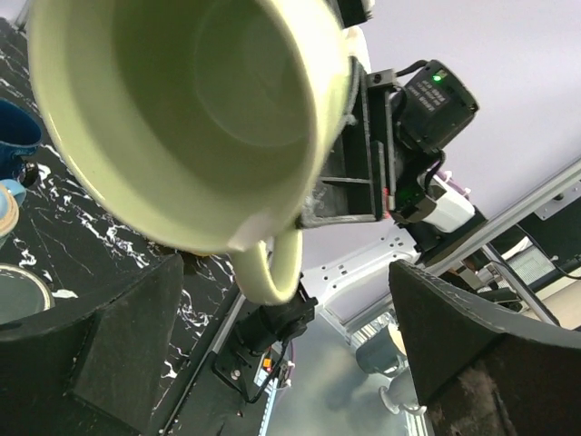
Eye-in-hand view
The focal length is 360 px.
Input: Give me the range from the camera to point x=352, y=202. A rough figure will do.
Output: About 214 mm
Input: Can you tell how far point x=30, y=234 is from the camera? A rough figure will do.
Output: About 440 mm
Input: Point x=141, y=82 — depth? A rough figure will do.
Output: About 138 mm
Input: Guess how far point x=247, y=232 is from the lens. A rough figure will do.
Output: About 114 mm
